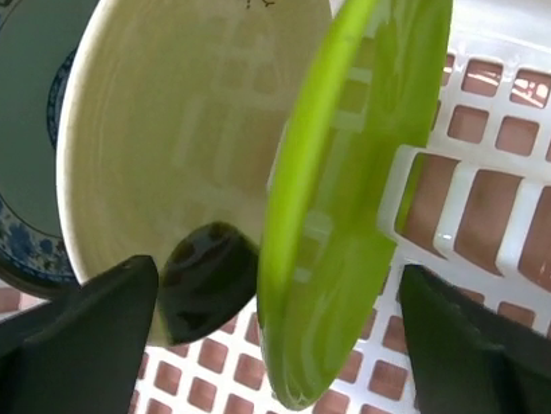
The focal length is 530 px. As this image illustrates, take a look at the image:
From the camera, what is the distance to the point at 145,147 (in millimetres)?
161

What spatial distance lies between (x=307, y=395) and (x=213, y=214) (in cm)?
8.0

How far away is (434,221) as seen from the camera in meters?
0.201

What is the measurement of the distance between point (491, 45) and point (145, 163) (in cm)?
16.5

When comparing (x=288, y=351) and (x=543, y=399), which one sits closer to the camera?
(x=543, y=399)

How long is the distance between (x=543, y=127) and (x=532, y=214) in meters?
0.060

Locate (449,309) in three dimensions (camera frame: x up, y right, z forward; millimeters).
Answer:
(-20, 34, 102)

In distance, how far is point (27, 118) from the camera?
180mm

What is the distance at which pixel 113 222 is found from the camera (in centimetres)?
14.9

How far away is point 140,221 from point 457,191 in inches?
4.50

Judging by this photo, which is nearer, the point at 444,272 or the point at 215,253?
the point at 215,253

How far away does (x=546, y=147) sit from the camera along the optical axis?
0.735ft

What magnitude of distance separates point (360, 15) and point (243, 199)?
12.6 centimetres

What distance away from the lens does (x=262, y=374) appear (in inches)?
10.41

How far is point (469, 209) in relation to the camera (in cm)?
19.5

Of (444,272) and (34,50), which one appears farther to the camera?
(444,272)

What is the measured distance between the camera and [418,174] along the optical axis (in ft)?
0.669

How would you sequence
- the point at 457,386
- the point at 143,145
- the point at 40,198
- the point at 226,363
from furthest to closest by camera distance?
the point at 226,363
the point at 40,198
the point at 143,145
the point at 457,386

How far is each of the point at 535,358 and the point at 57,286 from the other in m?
0.168

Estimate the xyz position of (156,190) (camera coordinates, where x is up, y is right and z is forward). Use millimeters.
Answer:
(5, -38, 172)

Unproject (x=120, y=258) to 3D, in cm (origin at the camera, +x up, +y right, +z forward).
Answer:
(-1.5, -4.4, 15.3)

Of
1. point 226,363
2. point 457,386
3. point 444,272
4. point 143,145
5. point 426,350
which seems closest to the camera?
point 457,386

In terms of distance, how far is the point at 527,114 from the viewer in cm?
22.8
